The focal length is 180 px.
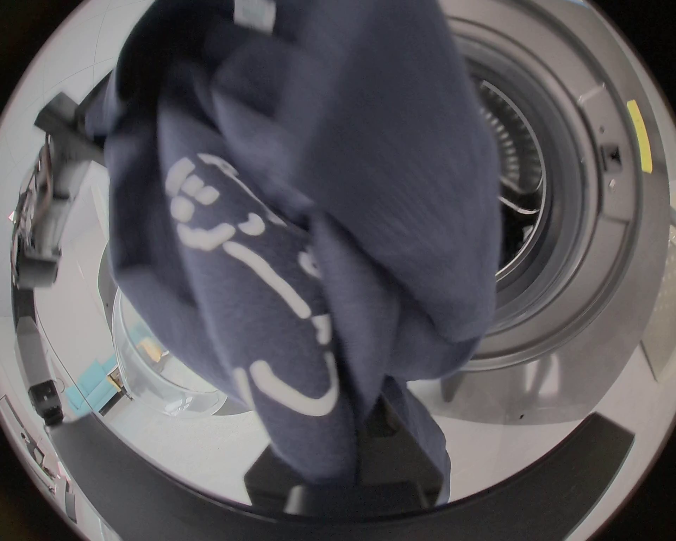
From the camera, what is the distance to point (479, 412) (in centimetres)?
24.0

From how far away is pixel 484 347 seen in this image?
0.183 metres

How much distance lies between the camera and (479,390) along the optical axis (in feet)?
0.707

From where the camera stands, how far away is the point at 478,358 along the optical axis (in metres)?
0.195

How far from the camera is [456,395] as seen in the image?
0.252 meters

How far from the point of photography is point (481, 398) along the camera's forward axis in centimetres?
22.0

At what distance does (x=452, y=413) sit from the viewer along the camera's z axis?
0.290 metres
